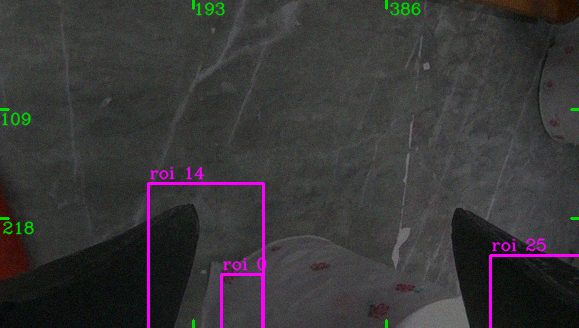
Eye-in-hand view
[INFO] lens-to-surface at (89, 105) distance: 0.206 meters
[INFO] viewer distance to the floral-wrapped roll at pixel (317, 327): 0.185 meters
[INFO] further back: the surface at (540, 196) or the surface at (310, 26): the surface at (540, 196)
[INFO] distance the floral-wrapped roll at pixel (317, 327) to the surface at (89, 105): 0.138 meters
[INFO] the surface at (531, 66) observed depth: 0.398 meters
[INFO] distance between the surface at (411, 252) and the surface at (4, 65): 0.274 meters
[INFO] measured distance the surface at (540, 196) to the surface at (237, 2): 0.369 meters
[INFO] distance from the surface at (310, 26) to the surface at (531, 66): 0.255 meters
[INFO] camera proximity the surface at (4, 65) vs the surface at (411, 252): the surface at (4, 65)
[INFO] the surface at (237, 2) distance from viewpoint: 0.237 meters
